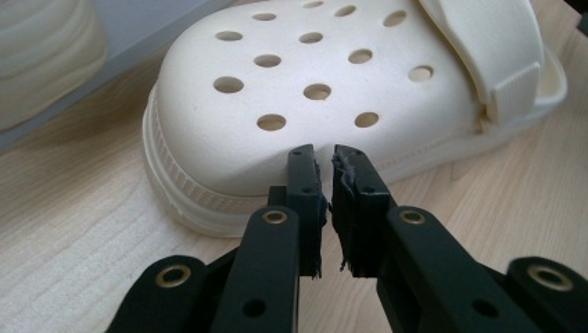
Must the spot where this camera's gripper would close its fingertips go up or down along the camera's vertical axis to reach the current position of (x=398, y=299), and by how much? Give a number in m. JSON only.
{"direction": "down", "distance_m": 0.028}

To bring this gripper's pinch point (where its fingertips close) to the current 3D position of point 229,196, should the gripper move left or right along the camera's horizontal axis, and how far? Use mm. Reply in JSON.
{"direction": "left", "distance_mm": 33}

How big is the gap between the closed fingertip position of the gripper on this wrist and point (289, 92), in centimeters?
3.2

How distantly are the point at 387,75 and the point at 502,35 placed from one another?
4.3 centimetres

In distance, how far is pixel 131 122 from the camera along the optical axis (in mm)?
151

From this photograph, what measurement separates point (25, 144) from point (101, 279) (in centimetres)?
7.0

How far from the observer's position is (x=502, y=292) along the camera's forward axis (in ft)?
0.164

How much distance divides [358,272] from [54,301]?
117 millimetres

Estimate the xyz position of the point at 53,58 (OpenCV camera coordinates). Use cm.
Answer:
(-8.7, -3.9, 10.8)

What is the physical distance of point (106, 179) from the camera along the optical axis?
13.7 cm

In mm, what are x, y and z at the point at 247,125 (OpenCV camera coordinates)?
(-16, -14, 103)

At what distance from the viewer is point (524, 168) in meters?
0.227

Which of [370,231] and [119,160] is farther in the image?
[119,160]

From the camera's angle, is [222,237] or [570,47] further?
[570,47]

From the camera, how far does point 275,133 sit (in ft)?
0.340

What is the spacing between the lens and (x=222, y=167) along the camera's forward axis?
3.96 inches

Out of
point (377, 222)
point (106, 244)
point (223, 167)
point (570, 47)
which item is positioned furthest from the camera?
point (570, 47)

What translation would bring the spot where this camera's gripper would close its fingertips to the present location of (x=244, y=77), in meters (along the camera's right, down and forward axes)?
(-0.028, -0.035, 0.001)

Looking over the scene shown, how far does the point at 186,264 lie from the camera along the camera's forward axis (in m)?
0.061

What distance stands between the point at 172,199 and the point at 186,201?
0.034ft

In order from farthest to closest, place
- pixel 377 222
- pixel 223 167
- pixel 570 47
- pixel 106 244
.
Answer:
1. pixel 570 47
2. pixel 106 244
3. pixel 223 167
4. pixel 377 222

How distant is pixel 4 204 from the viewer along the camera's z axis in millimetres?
123

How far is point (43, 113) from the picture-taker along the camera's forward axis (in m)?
0.136

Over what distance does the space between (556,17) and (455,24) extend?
0.364m

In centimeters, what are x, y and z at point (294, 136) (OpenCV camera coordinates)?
(0.0, -1.0, 10.4)

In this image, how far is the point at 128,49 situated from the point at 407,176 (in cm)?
17.3

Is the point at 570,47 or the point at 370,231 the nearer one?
the point at 370,231
